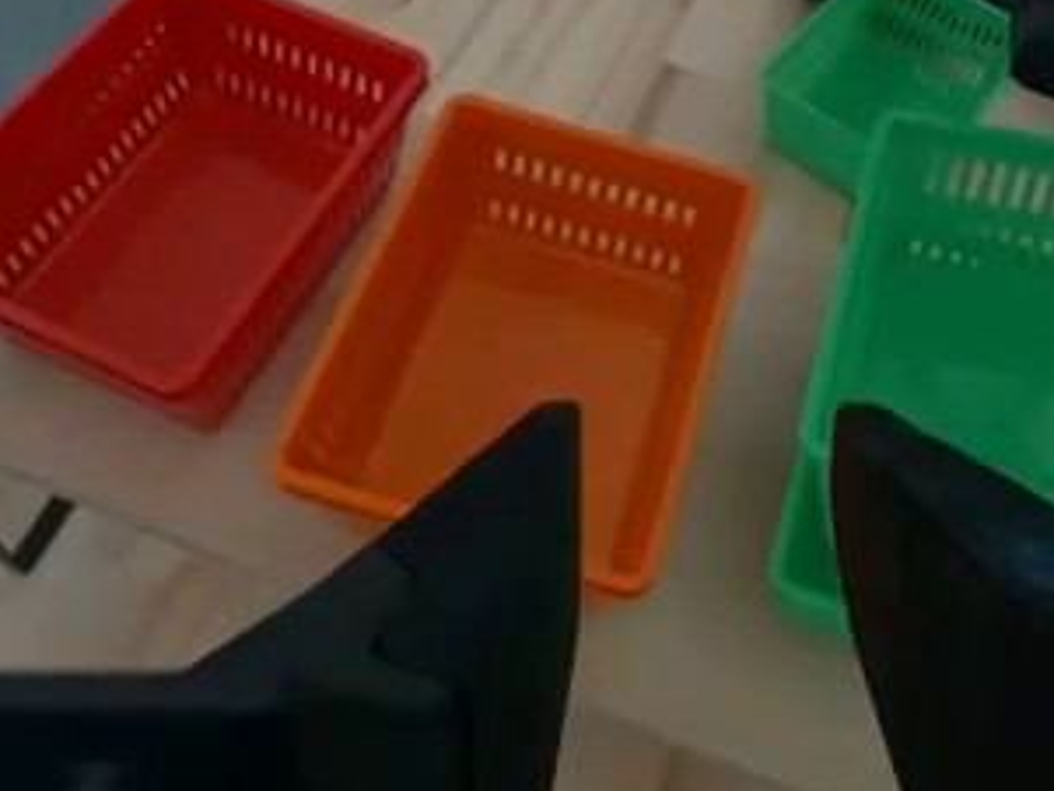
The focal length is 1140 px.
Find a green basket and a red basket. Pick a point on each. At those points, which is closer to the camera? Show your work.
Green basket: at (898, 47), depth ~ 73.5 cm
Red basket: at (141, 218), depth ~ 41.4 cm
Compare the depths: 41.4 < 73.5
Closer: red basket
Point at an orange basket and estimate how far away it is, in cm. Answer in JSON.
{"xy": [548, 288], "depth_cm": 41.6}
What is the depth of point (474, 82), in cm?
67.9
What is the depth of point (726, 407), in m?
0.414
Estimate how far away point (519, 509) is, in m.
0.081
